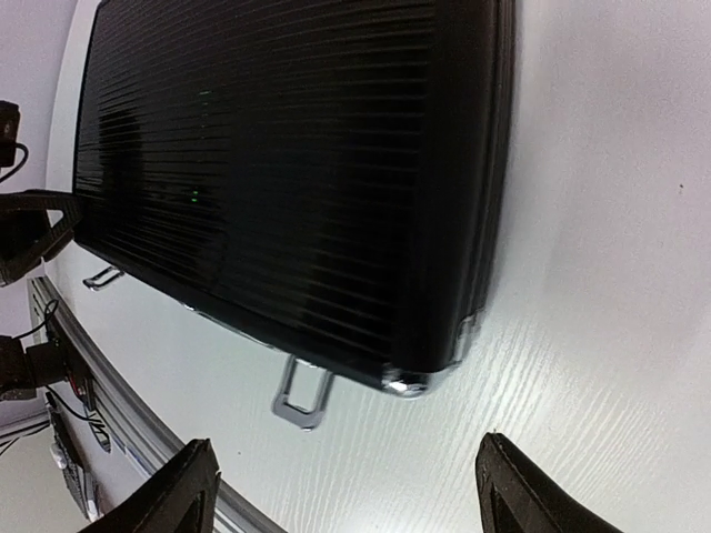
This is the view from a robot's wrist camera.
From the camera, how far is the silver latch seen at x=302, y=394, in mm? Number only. 218
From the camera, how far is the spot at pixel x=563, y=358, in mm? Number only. 138
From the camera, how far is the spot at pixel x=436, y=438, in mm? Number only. 174
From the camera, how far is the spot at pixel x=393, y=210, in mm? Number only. 128
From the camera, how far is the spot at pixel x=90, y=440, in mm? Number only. 500
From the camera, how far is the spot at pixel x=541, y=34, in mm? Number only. 123
